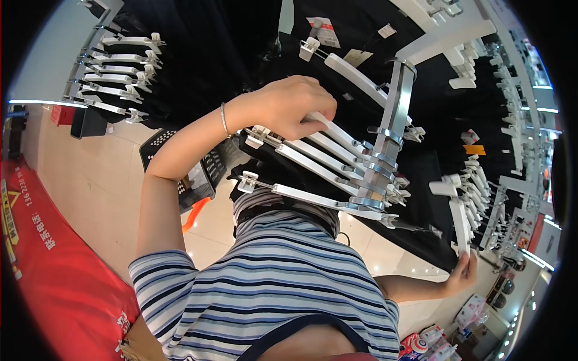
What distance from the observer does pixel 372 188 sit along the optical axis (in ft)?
0.59

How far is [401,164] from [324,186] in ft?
0.60

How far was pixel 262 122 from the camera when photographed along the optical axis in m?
0.22

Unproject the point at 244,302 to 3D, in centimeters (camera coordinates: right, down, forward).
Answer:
(-4.2, 12.6, 16.0)

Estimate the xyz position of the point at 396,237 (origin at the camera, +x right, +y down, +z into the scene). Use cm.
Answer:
(34.1, 17.2, 47.1)

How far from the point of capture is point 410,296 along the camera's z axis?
289 mm

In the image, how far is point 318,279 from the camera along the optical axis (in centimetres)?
20.8

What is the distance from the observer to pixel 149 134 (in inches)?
50.42

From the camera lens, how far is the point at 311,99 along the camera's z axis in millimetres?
196

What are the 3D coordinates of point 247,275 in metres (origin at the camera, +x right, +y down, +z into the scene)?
(-0.042, 0.108, 0.190)

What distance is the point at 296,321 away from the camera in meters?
0.15

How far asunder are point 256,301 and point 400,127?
247mm

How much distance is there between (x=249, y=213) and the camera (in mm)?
443

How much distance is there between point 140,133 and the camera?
1304 millimetres
